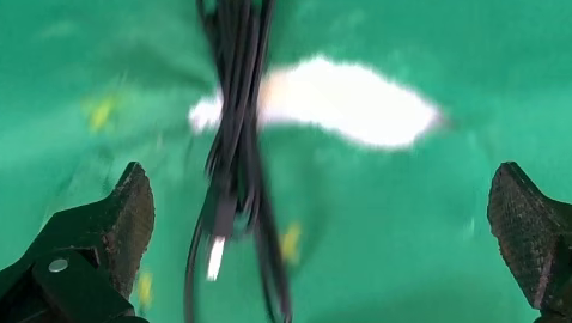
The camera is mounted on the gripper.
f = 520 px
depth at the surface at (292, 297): 22.7 centimetres.
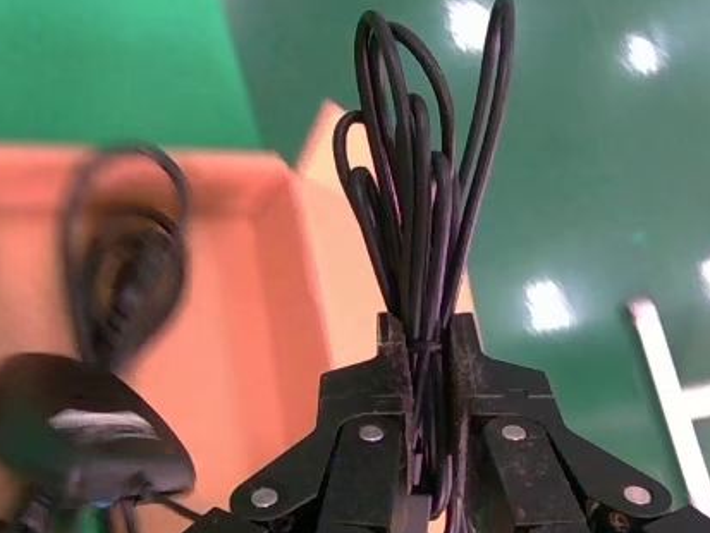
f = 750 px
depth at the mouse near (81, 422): 29.9 centimetres.
